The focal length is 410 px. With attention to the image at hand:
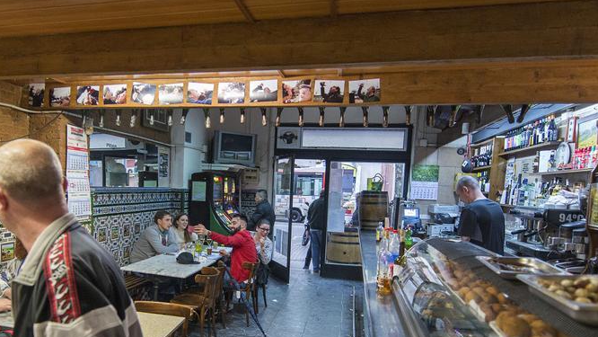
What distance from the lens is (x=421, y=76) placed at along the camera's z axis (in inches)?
164

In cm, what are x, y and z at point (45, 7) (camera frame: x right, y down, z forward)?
(-165, -104, 253)

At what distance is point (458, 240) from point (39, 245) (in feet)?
11.0

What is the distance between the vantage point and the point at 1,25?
283 cm

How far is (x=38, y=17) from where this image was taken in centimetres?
270

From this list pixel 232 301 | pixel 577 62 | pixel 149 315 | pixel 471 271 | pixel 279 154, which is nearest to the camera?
pixel 471 271

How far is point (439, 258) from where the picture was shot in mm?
3081

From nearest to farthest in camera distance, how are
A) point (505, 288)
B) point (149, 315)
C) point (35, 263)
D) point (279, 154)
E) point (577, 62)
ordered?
1. point (35, 263)
2. point (505, 288)
3. point (149, 315)
4. point (577, 62)
5. point (279, 154)

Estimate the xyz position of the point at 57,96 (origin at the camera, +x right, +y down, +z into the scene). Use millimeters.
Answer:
(-2769, -820, 4411)

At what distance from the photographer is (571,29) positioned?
2660 millimetres

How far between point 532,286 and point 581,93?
282 centimetres

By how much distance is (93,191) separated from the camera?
220 inches

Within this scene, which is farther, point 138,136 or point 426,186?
point 426,186

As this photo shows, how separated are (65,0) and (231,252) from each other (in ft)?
15.3

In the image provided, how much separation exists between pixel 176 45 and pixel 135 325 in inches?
87.1

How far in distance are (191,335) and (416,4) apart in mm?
4212

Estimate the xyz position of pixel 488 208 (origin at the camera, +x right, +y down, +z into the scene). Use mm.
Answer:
(2032, 477, 4989)

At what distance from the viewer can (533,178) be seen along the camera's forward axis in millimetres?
6946

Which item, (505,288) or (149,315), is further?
(149,315)

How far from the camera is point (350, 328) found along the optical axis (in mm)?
5547

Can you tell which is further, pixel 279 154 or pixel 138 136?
pixel 279 154

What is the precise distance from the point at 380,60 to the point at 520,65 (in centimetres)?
185

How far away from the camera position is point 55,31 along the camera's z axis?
9.93 feet
